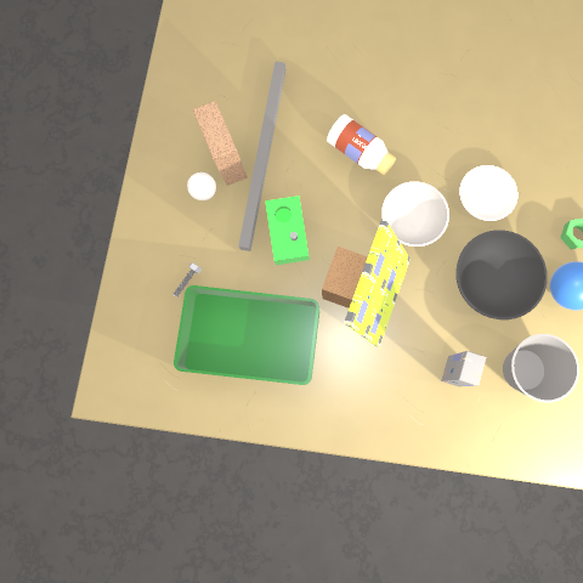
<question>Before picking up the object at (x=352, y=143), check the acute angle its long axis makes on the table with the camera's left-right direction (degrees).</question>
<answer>about 38 deg</answer>
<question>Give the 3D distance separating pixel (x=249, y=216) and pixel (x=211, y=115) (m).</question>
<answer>about 0.14 m</answer>
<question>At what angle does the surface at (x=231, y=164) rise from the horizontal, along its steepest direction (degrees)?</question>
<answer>about 90 deg</answer>
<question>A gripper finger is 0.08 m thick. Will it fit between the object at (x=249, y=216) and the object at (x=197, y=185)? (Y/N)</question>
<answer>N</answer>
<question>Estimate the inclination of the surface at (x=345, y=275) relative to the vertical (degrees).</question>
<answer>about 90 deg</answer>
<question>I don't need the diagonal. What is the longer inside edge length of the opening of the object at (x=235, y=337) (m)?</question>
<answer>about 0.17 m</answer>
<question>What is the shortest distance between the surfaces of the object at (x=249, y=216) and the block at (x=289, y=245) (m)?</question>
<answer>about 0.01 m</answer>
